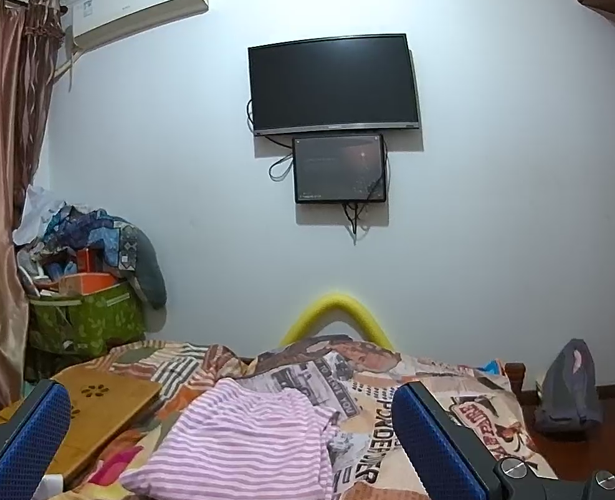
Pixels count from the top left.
As seen in the photo, which lies farther from the camera: the spot at pixel (407,25) or the spot at pixel (131,48)?
spot at pixel (131,48)
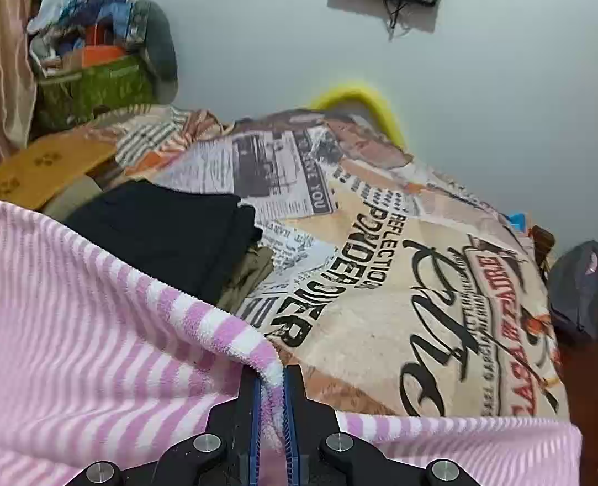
As seen in the photo, which lies farther from the camera: the spot at pixel (332,46) or the spot at pixel (393,322)?
spot at pixel (332,46)
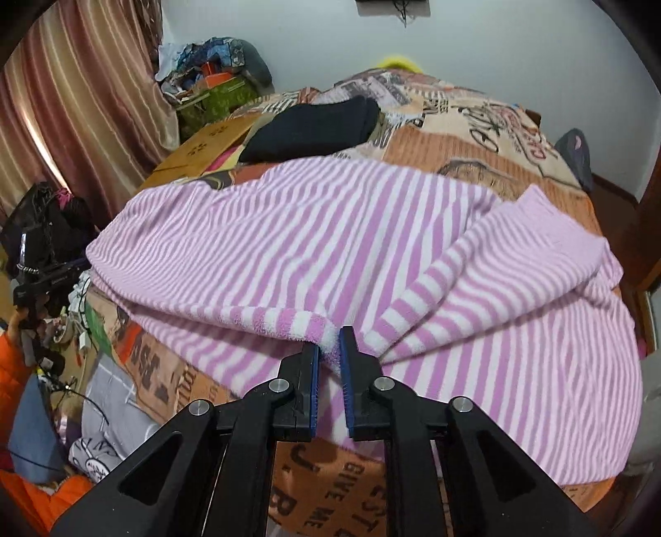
As seen in the photo, which lies farther from the camera: the spot at pixel (261,58) or the spot at pixel (180,418)?
spot at pixel (261,58)
